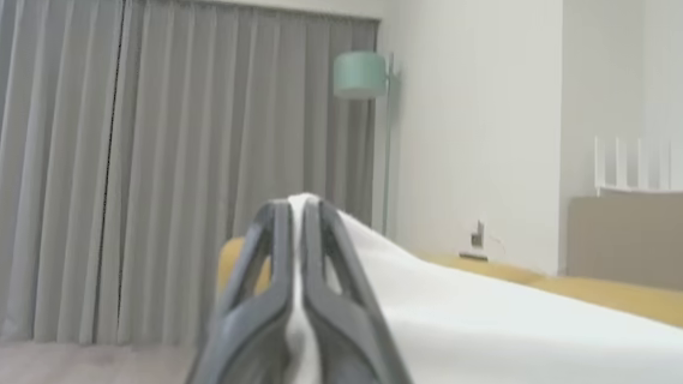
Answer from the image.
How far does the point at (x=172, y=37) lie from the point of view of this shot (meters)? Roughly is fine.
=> 3.40 m.
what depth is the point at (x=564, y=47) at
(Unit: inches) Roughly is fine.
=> 70 in.
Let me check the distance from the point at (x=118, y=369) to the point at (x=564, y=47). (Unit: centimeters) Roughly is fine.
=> 236 cm.
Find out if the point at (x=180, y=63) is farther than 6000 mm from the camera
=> No.
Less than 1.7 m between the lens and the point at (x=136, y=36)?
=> No.
